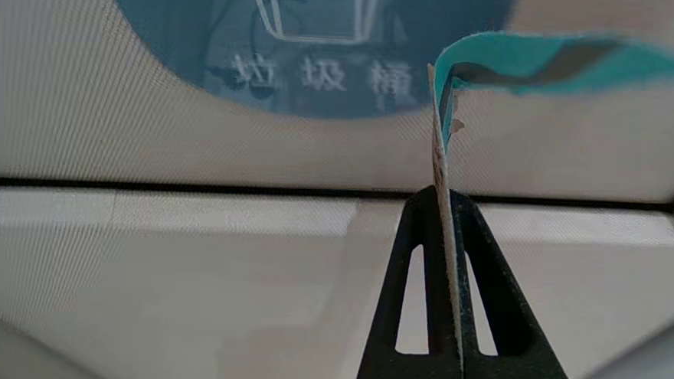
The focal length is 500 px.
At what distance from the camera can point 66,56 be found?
0.491 ft

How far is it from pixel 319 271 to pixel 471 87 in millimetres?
121

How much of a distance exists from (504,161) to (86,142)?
0.149 m

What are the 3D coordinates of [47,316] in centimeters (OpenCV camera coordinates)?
(-16.1, 7.2, 29.3)

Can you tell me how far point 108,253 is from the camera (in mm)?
225

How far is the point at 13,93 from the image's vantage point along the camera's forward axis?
16.6 cm

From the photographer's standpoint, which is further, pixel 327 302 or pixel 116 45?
pixel 327 302

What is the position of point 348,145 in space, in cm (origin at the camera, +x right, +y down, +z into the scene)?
(0.5, -1.5, 17.7)

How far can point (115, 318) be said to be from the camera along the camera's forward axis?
0.292 meters

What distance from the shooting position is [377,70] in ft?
0.475

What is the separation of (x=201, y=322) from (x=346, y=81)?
0.199m

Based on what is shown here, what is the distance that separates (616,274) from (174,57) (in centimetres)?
21.6

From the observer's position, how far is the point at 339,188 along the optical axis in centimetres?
20.4

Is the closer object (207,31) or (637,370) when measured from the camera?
(207,31)

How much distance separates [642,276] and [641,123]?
110 millimetres

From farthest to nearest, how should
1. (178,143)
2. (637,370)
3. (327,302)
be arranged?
(637,370), (327,302), (178,143)

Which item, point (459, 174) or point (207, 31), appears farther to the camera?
point (459, 174)

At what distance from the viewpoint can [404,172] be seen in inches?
7.47

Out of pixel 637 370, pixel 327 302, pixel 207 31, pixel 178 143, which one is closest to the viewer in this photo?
pixel 207 31

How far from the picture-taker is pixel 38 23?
14.0cm

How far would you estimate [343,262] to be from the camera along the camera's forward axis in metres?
0.225

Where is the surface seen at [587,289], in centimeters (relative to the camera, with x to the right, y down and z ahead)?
(13.1, 5.2, 24.5)

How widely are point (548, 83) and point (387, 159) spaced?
0.205ft
